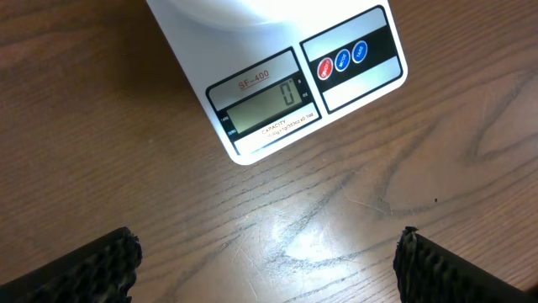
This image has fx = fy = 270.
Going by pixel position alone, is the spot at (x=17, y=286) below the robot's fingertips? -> Yes
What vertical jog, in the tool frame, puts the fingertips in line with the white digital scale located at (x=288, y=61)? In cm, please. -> Up by 4.5 centimetres
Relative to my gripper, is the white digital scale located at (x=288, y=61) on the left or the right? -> Right
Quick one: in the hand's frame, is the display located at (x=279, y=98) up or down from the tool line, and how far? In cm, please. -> Up by 2.1 centimetres
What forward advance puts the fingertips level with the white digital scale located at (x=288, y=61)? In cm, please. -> 12.7 centimetres
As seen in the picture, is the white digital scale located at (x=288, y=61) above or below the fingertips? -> Above
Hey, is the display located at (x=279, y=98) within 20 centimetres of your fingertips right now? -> Yes
